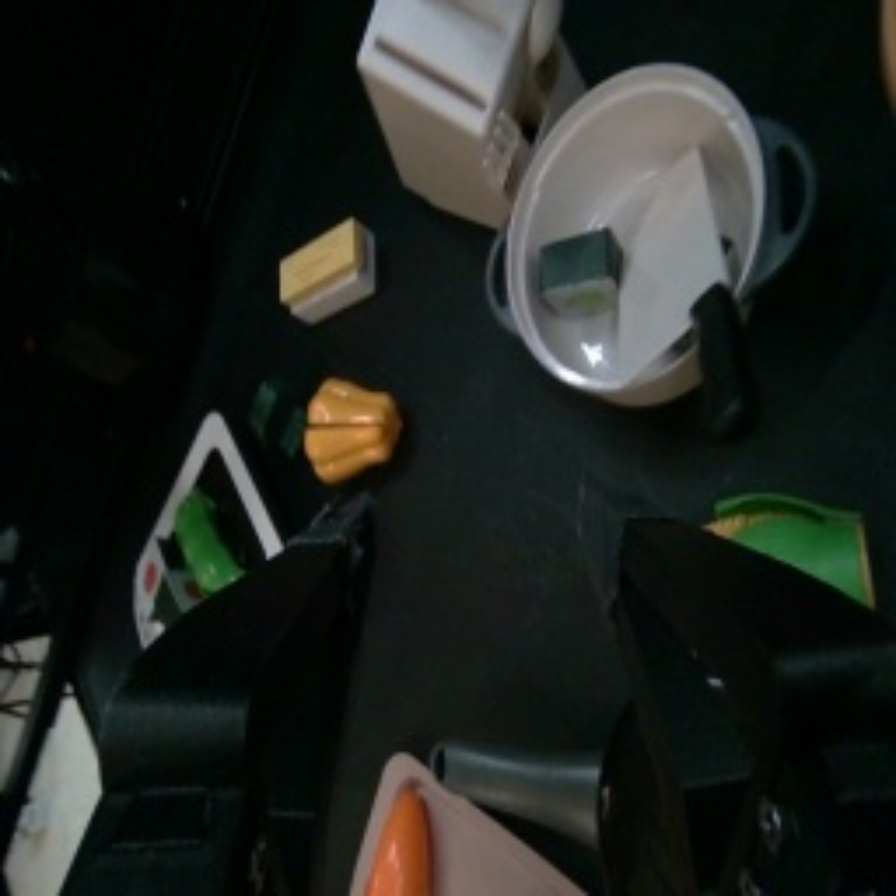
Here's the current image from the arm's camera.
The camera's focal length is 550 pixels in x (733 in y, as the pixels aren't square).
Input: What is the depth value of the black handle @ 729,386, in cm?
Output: 17.0 cm.
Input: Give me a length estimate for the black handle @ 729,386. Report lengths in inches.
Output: 1.9 in.
